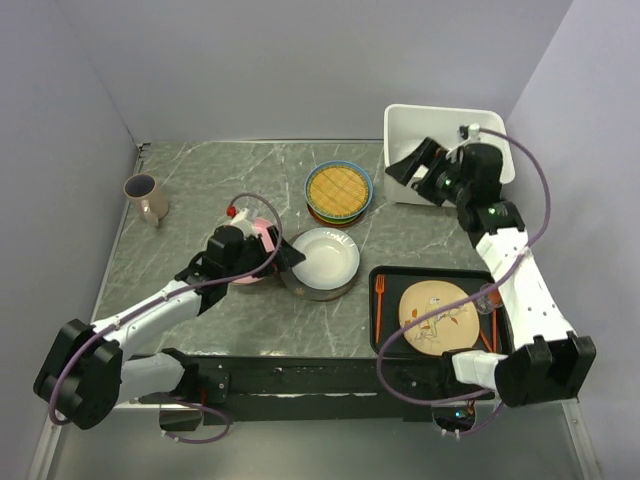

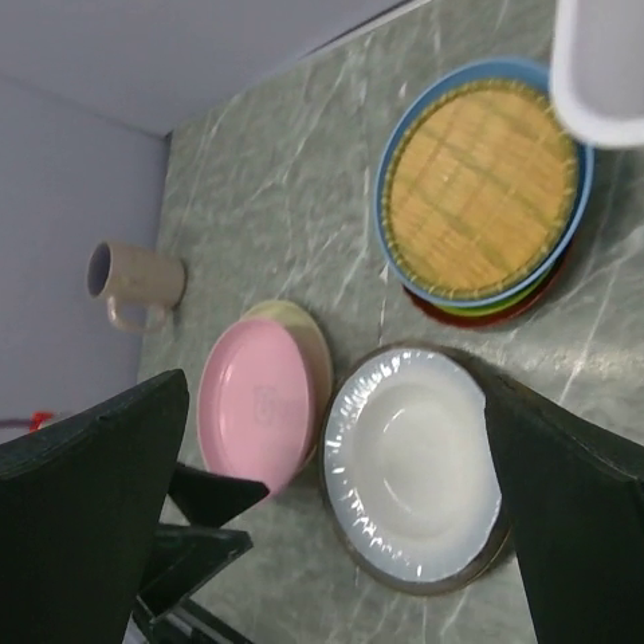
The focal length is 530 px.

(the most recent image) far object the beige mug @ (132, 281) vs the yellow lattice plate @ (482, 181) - The beige mug.
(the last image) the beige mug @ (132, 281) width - 13.2 centimetres.
